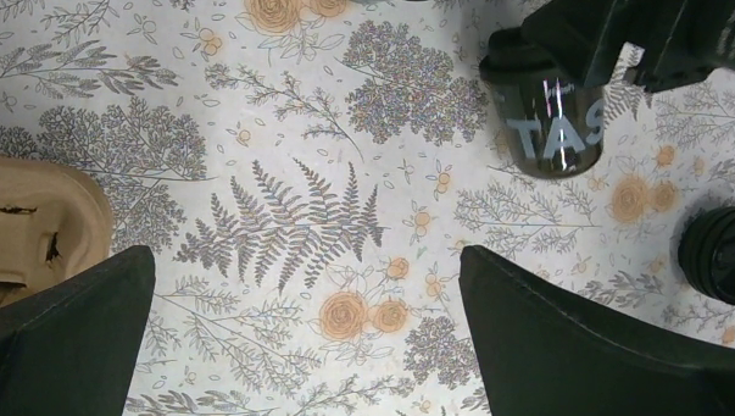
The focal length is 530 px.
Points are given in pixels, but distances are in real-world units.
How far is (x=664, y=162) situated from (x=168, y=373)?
0.475m

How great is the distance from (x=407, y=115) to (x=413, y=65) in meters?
0.038

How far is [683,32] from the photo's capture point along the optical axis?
27.2 cm

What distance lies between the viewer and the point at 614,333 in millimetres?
88

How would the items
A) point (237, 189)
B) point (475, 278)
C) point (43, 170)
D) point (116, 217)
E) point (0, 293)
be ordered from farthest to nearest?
1. point (237, 189)
2. point (116, 217)
3. point (0, 293)
4. point (43, 170)
5. point (475, 278)

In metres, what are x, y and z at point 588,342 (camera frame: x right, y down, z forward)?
(0.034, 0.021, 0.085)

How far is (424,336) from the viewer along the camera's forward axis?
1.470 feet

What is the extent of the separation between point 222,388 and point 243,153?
0.578 feet

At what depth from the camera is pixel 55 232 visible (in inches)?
11.58

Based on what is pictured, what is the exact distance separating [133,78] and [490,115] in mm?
275

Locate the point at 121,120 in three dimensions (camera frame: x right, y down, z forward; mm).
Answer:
(-162, -58, 328)

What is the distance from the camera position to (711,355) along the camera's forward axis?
0.077 metres

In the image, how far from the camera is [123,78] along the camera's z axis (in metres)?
0.325

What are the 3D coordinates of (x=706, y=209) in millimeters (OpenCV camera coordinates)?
(333, 0, 549)

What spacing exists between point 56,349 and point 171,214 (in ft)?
0.908

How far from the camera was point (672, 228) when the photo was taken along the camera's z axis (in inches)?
21.07

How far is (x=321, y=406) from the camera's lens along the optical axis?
0.423 metres

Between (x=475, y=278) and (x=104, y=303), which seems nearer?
(x=104, y=303)

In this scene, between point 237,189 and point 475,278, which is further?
point 237,189

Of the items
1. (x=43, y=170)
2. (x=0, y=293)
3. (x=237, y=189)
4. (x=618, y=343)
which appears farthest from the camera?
(x=237, y=189)

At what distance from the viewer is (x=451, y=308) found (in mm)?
453

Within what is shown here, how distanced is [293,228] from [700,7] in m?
0.273
